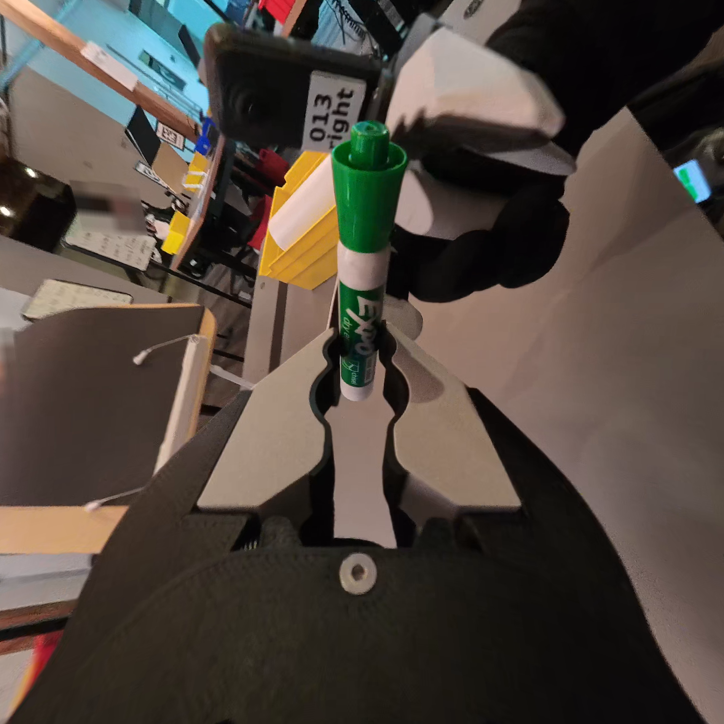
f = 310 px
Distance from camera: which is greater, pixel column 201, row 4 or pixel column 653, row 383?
Pixel column 201, row 4.

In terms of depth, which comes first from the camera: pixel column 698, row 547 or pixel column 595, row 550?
Pixel column 595, row 550.

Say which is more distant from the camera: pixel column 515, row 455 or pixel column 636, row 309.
Pixel column 636, row 309.

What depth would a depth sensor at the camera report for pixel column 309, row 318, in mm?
577 millimetres.

